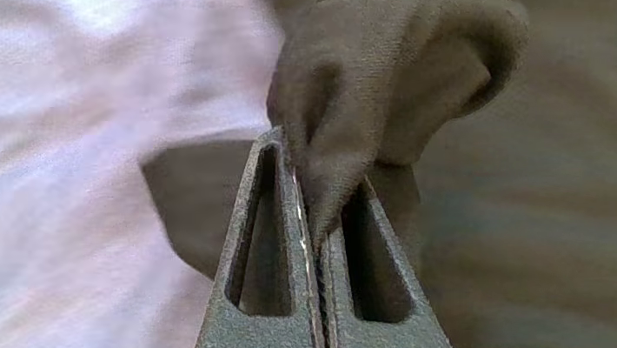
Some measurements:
In camera coordinates, the point at 174,11 has a depth of 21.7 cm.
The camera sees the point at 91,252 at a depth of 20.2 cm.
Between the point at 255,123 and the point at 174,11, the distance is 5.5 cm.
The estimated distance from the point at 600,227 to the point at 34,36 is 22.5 cm.
